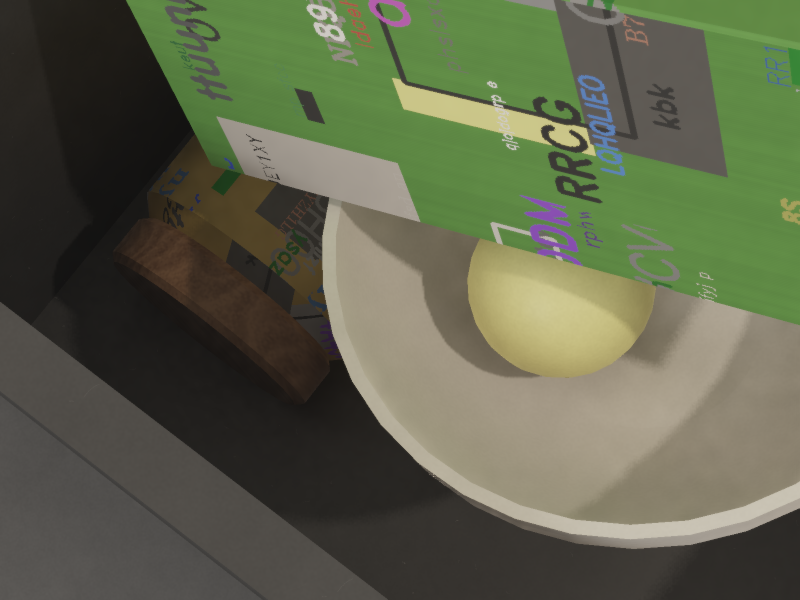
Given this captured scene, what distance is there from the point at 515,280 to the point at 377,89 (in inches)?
2.66

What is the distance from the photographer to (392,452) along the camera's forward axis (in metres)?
0.545

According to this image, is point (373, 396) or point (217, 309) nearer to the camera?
point (373, 396)

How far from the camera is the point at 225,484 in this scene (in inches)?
14.79

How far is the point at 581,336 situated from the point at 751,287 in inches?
2.32

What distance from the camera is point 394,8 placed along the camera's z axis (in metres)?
0.355

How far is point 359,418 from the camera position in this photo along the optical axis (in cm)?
54.7

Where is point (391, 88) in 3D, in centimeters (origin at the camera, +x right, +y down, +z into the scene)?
(-0.2, -4.1, 37.8)

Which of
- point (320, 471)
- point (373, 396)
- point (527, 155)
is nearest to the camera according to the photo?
point (527, 155)

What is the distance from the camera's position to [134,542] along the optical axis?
1.788 feet

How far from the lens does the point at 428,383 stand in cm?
44.8

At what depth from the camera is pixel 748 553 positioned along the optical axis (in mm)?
533

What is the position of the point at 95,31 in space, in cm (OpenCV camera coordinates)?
(-7.3, -6.5, 47.0)

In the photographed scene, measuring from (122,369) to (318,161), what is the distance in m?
0.158

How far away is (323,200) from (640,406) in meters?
0.097

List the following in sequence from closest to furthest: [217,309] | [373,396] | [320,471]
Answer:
[373,396]
[217,309]
[320,471]

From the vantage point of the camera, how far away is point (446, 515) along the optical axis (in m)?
0.540

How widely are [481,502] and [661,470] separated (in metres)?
0.063

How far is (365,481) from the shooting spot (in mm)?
543

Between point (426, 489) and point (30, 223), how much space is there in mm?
130

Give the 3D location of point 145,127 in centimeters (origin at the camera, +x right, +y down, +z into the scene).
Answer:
(-7.0, -4.7, 53.8)
